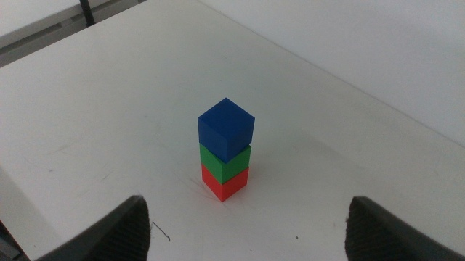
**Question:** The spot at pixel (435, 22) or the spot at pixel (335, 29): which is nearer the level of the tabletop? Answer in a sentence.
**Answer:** Of the spot at pixel (435, 22) and the spot at pixel (335, 29), the spot at pixel (335, 29) is lower.

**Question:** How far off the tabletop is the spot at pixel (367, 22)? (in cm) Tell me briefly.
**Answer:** The spot at pixel (367, 22) is 12.2 cm above the tabletop.

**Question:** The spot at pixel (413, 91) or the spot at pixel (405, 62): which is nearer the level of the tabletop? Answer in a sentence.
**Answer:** Of the spot at pixel (413, 91) and the spot at pixel (405, 62), the spot at pixel (413, 91) is lower.

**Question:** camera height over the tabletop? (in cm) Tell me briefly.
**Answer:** The camera is 45.8 cm above the tabletop.

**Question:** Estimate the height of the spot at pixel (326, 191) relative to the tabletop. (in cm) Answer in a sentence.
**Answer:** Measured up from the tabletop, the spot at pixel (326, 191) is at 0.0 cm.

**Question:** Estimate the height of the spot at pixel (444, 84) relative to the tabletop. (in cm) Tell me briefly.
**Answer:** The spot at pixel (444, 84) is 8.4 cm above the tabletop.

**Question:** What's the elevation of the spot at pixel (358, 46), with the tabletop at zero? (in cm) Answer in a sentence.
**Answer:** Measured up from the tabletop, the spot at pixel (358, 46) is at 7.1 cm.

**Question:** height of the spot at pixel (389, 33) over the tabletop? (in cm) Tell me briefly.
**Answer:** The spot at pixel (389, 33) is 12.2 cm above the tabletop.

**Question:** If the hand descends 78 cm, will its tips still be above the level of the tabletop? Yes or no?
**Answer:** No

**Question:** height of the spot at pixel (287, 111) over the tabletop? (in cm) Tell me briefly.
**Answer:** The spot at pixel (287, 111) is 0.0 cm above the tabletop.

